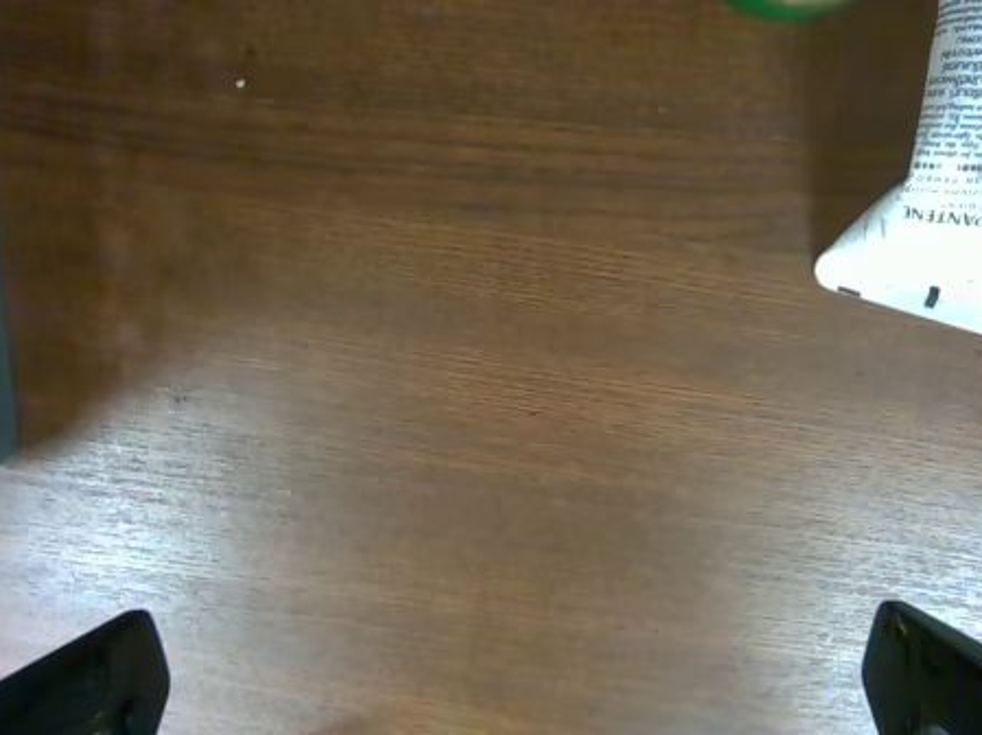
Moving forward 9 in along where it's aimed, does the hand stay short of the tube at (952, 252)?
No.
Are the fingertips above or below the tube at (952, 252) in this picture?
Below.
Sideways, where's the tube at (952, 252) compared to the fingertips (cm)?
right 12.6
